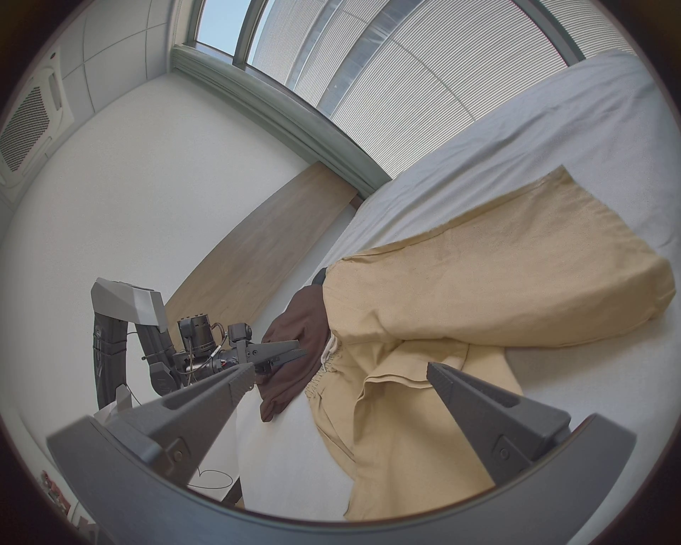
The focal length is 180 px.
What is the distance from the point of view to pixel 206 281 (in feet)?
2.541

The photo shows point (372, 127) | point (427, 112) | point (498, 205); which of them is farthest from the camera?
point (372, 127)

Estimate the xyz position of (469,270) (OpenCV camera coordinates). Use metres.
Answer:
(0.154, -0.003, 0.189)

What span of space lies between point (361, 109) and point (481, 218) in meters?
1.186

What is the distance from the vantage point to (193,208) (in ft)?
2.726

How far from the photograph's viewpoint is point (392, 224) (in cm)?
50.6

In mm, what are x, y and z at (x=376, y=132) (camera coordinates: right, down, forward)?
(237, -913, 1007)

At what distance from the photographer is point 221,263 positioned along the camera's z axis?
2.705 ft

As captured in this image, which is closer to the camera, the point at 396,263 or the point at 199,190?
the point at 396,263

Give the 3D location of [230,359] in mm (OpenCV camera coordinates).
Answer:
(-172, 137, 247)

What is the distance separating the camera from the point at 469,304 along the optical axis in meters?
0.126

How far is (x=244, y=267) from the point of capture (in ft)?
2.844

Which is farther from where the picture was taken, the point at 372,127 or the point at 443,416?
the point at 372,127

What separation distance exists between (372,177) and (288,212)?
61.8 centimetres

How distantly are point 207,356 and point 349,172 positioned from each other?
4.263ft

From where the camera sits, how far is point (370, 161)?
1.103 meters

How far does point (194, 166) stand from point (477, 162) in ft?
4.623

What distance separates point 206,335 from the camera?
0.847ft

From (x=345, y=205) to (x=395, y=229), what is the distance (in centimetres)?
86.7

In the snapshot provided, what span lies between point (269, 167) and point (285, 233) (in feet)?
1.804

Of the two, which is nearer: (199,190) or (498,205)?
(498,205)

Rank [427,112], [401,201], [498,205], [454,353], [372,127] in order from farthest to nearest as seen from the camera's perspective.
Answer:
[372,127]
[427,112]
[401,201]
[498,205]
[454,353]

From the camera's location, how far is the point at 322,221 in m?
1.135
